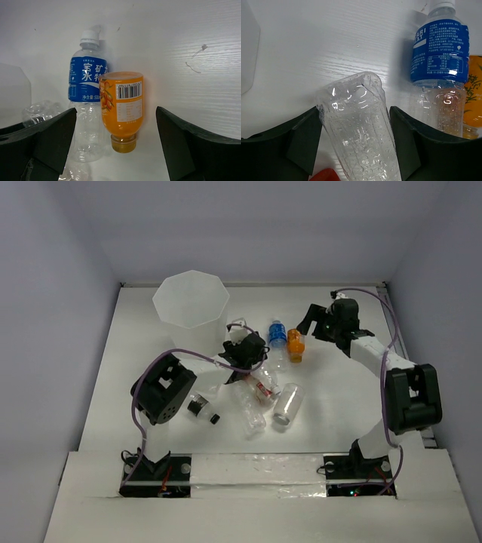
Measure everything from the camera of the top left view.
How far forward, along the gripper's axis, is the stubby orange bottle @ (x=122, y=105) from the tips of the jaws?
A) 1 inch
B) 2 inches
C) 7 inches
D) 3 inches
A)
